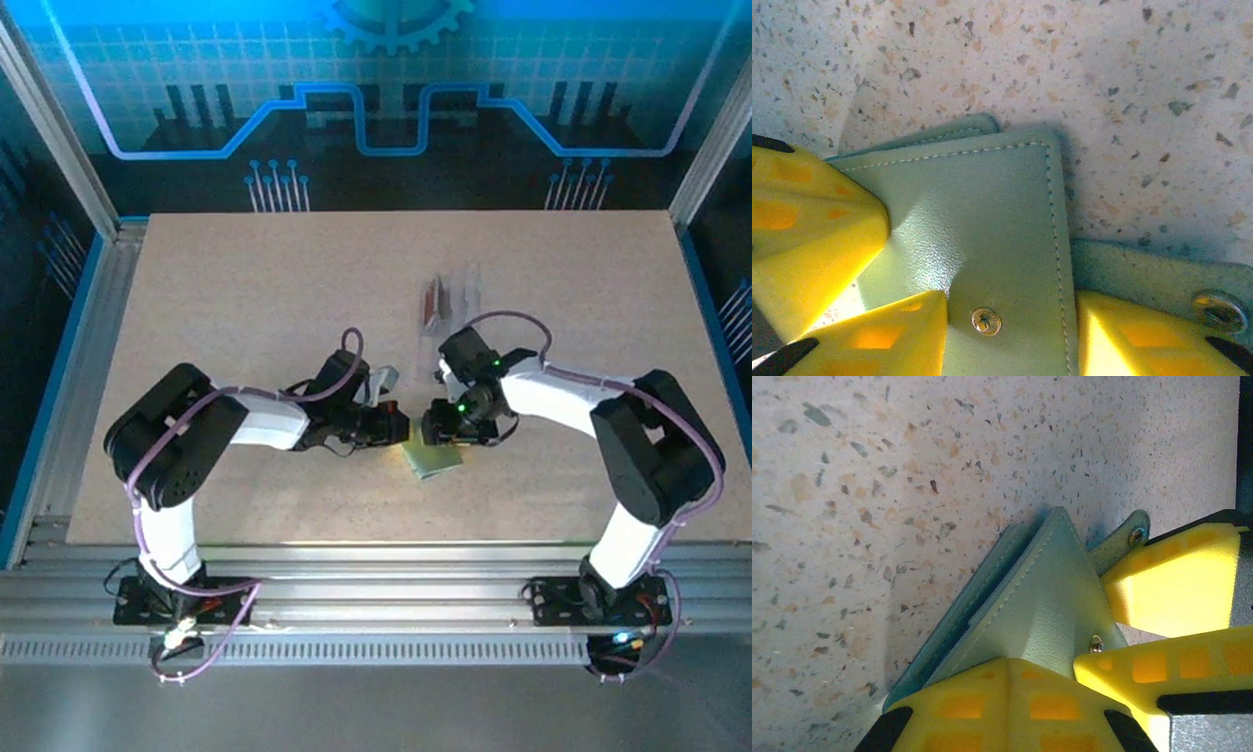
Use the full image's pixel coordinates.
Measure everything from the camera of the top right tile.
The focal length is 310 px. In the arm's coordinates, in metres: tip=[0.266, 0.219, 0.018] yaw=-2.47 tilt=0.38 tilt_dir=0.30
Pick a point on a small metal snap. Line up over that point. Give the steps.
Small metal snap: pixel (984, 320)
Spot straight below the gripper: (1008, 305)
Error right in the picture ≈ -0.005 m
Error up in the picture ≈ -0.003 m
Picture right, in the arm's axes = (cos(yaw), sin(yaw)) = (cos(-2.47), sin(-2.47)) = (-0.783, -0.622)
Picture up, in the arm's axes = (-sin(yaw), cos(yaw)) = (0.622, -0.783)
Move = error right * picture right + error up * picture up = -0.005 * (-0.783, -0.622) + (-0.003) * (0.622, -0.783) = (0.002, 0.005) m
New position = tip + move = (0.266, 0.219) + (0.002, 0.005) = (0.268, 0.224) m
Distance to move = sqrt(0.002^2 + 0.005^2) = 0.005 m
Lined up before the move (within 0.02 m)? 0.005 < 0.02, so yes
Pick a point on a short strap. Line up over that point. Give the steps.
Short strap: pixel (1214, 309)
Spot straight below the gripper: (1008, 305)
Error right in the picture ≈ 0.052 m
Error up in the picture ≈ 0.012 m
Picture right, in the arm's axes = (cos(yaw), sin(yaw)) = (cos(-2.47), sin(-2.47)) = (-0.783, -0.622)
Picture up, in the arm's axes = (-sin(yaw), cos(yaw)) = (0.622, -0.783)
Move = error right * picture right + error up * picture up = 0.052 * (-0.783, -0.622) + 0.012 * (0.622, -0.783) = (-0.033, -0.042) m
New position = tip + move = (0.266, 0.219) + (-0.033, -0.042) = (0.233, 0.177) m
Distance to move = sqrt((-0.033)^2 + (-0.042)^2) = 0.053 m
Lined up before the move (within 0.02 m)? 0.053 >= 0.02, so no
